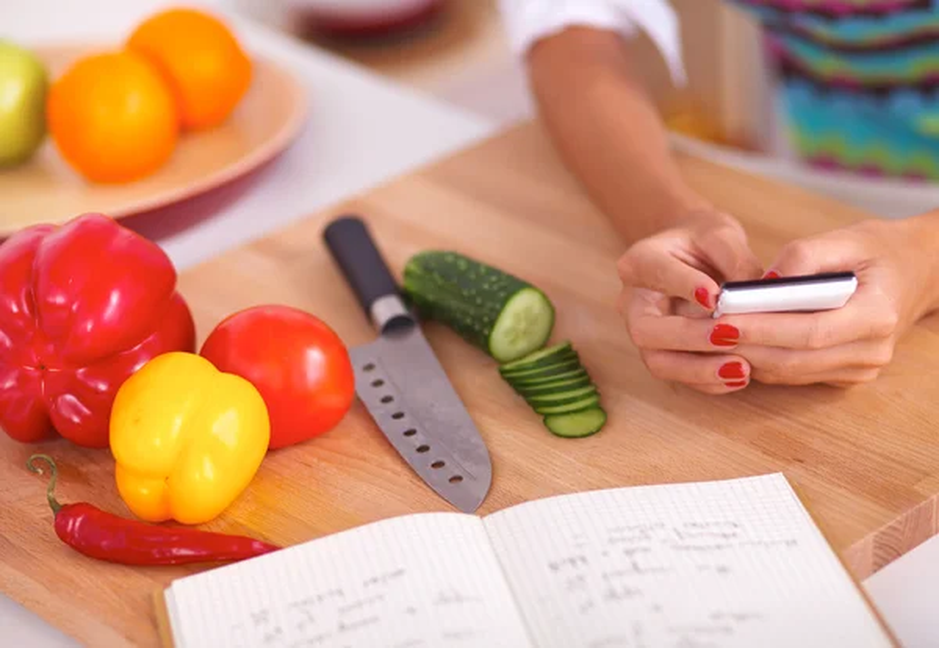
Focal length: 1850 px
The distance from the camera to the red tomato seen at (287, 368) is 111.4 cm.
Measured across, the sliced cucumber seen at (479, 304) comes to 5.0 cm.
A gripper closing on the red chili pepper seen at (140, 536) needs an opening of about 2.4 cm.
